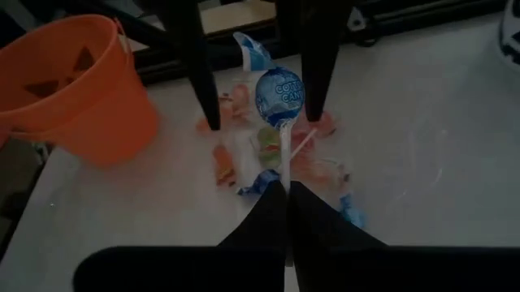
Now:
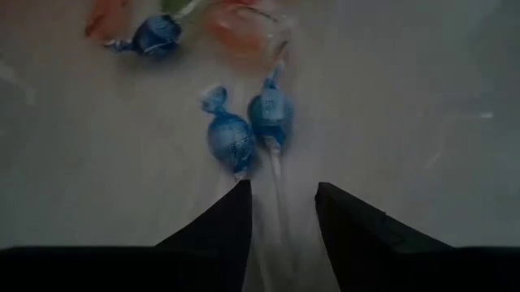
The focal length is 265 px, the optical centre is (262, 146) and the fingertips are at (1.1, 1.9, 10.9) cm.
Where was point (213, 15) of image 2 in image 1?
[299, 166]
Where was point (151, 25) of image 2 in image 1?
[263, 177]
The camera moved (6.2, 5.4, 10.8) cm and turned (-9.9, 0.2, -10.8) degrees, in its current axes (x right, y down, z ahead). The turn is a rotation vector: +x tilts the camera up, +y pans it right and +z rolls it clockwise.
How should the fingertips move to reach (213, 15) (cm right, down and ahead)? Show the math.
Same point in image 1: (299, 166)
Lens distortion: small
Without the rotation = (299, 166) rotated by (9.9, -0.2, 10.8) degrees = (298, 127)
Parallax in y = 127 - 15 = 112 px
Pixels from centre = 127 - 146 = -19 px
Depth = (focal length * move down - pixels from centre * move ahead) / parallax = (265 * 5.4 - (-19) * 10.8) / 112 = (1431 - (-205.2)) / 112 = 1636.2 / 112 = 14.6 cm
Right of the camera = (x - centre x) * depth / focal length = (213 - 262) * 14.6 / 265 = -2.7 cm
Down from the camera = (y - centre y) * depth / focal length = (15 - 146) * 14.6 / 265 = -7.2 cm
Offset = (right, down, depth) - fingertips = (-2.7, -7.2, 14.6) - (1.1, 1.9, 10.9) = (-3.8, -9.1, 3.7) cm
If I closed now, would that point be between the fingertips? no
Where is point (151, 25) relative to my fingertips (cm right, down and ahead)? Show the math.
Same point in image 1: (263, 177)
Lens distortion: small
Without the rotation = (263, 177) rotated by (9.9, -0.2, 10.8) degrees = (261, 131)
Parallax in x = 261 - 151 = 110 px
Pixels from centre = 261 - 262 = -1 px
Depth = (focal length * move right - pixels from centre * move ahead) / parallax = (265 * 6.2 - (-1) * 10.8) / 110 = (1643 - (-10.8)) / 110 = 1653.8 / 110 = 15.0 cm
Right of the camera = (x - centre x) * depth / focal length = (151 - 262) * 15.0 / 265 = -6.3 cm
Down from the camera = (y - centre y) * depth / focal length = (25 - 146) * 15.0 / 265 = -6.8 cm
Offset = (right, down, depth) - fingertips = (-6.3, -6.8, 15.0) - (1.1, 1.9, 10.9) = (-7.4, -8.7, 4.1) cm
If I closed now, would that point be between the fingertips? no
